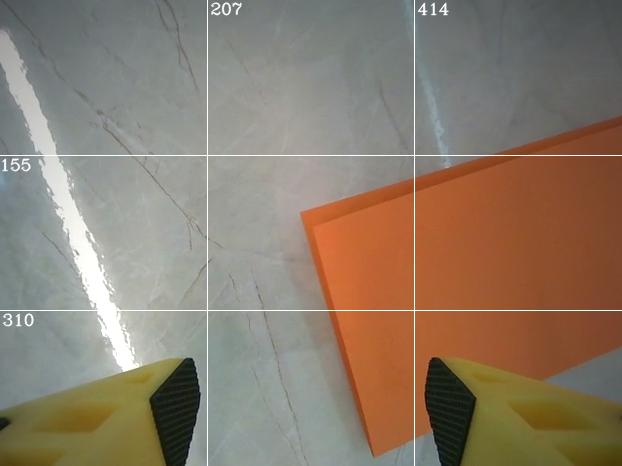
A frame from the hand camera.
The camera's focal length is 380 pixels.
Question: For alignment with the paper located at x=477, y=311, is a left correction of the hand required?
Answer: no

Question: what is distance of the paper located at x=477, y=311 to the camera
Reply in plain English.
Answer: Looks like 0.149 m.

